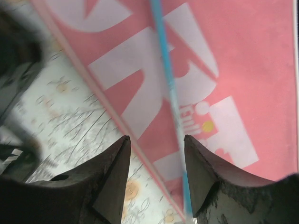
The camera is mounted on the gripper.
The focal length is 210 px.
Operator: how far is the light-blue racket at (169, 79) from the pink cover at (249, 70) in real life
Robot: 7.0 cm
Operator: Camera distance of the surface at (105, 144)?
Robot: 23.0 cm
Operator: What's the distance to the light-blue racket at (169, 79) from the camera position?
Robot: 18.6 cm
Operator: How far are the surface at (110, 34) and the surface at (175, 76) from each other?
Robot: 6.7 cm
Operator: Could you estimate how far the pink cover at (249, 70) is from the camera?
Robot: 17.6 cm
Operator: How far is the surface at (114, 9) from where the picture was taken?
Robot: 17.2 cm
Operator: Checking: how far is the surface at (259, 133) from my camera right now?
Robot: 19.8 cm
